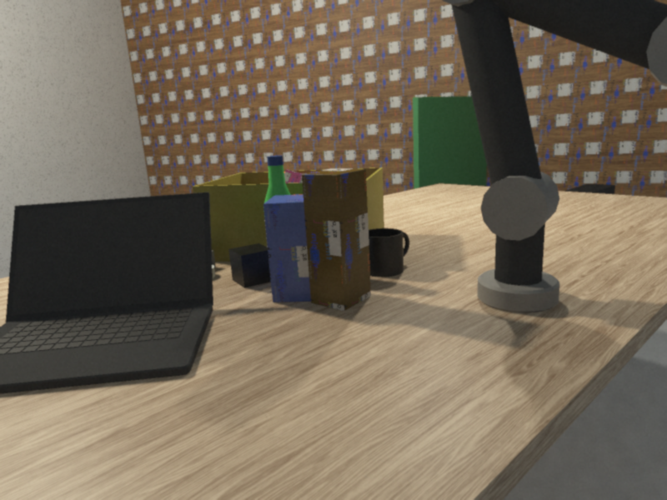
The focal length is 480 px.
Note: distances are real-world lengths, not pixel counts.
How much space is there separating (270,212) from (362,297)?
0.670 ft

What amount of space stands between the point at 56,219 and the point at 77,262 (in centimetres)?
8.6

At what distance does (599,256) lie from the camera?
95.9 cm

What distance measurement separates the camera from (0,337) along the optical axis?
2.305 feet

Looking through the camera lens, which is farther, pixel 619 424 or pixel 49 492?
pixel 619 424

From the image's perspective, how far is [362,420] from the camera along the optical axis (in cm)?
48.0

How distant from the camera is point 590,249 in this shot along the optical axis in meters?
1.01

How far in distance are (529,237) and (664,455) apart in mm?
1289

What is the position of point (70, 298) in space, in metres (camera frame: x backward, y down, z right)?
(-0.778, 0.078, -0.423)

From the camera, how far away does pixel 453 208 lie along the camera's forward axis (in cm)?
152.8

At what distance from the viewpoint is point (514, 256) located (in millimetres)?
716

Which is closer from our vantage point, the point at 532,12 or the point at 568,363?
the point at 568,363

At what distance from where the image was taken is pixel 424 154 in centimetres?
275.9

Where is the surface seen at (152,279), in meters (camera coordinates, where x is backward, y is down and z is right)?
(-0.795, 0.049, -0.297)

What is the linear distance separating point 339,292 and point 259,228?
348 millimetres

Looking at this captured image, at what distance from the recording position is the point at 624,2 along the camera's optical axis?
58.3 cm

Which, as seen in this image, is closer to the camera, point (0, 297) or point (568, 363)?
point (568, 363)
